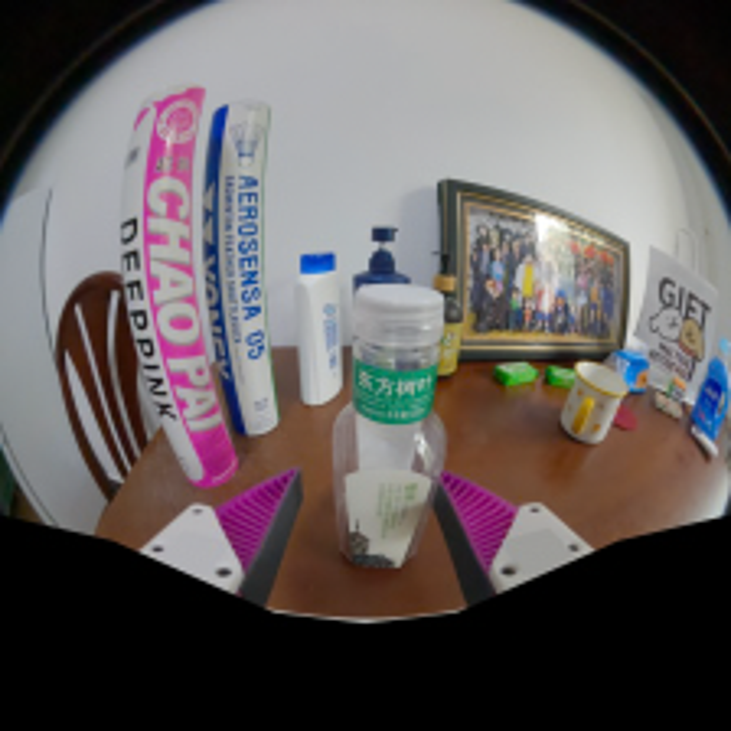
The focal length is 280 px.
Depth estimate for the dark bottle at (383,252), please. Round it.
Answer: 37 cm.
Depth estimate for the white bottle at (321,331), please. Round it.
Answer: 35 cm.
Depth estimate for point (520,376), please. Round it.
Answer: 44 cm.
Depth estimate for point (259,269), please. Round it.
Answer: 26 cm.
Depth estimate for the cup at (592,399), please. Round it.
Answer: 27 cm.
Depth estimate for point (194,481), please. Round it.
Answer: 23 cm.
